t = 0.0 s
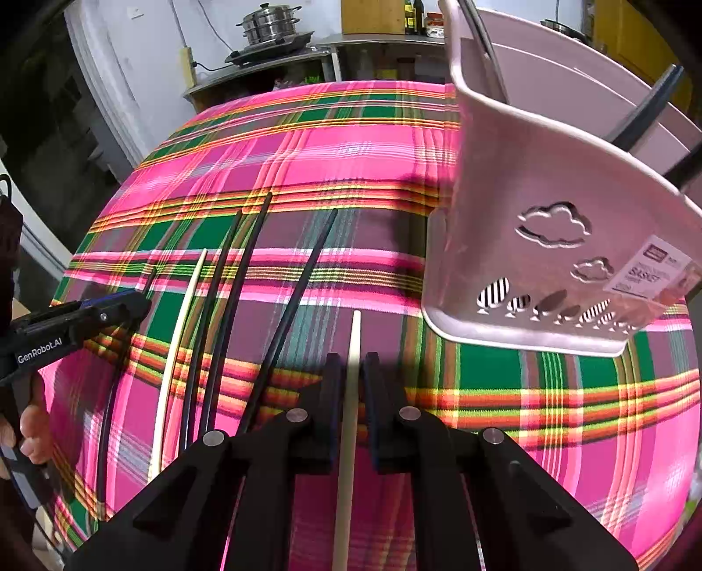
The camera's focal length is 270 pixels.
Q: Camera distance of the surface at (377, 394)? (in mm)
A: 89
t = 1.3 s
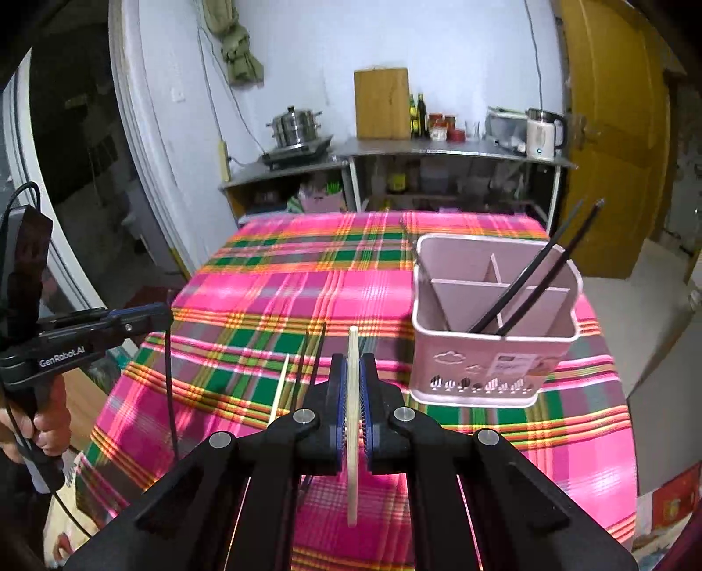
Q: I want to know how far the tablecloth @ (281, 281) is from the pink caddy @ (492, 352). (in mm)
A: 364
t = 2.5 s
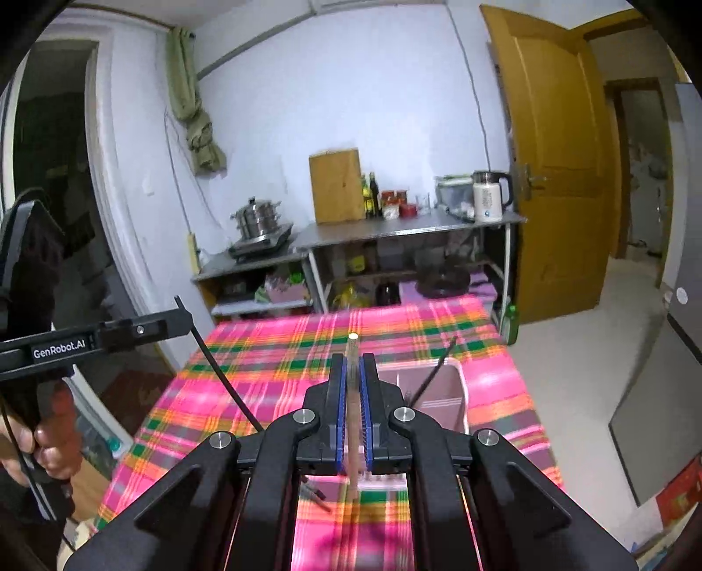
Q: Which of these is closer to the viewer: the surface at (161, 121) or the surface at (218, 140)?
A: surface at (161, 121)
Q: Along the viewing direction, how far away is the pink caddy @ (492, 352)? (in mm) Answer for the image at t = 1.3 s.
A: 190
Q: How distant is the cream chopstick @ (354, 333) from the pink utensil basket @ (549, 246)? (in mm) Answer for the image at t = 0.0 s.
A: 97
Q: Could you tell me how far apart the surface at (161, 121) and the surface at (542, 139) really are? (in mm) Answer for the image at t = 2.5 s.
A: 2120
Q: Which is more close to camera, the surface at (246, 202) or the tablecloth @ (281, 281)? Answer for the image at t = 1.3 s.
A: tablecloth @ (281, 281)
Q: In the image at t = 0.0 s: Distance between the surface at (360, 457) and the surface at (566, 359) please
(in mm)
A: 120
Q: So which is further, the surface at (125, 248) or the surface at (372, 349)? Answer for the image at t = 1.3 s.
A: surface at (125, 248)
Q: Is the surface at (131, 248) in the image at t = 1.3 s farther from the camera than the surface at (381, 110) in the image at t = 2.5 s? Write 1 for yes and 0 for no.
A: 1
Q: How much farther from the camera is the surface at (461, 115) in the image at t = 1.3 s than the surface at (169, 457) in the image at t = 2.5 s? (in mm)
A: 840
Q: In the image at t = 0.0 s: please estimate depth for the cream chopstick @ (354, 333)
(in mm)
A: 135
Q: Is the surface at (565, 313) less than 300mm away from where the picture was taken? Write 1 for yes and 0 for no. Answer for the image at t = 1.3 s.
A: 1
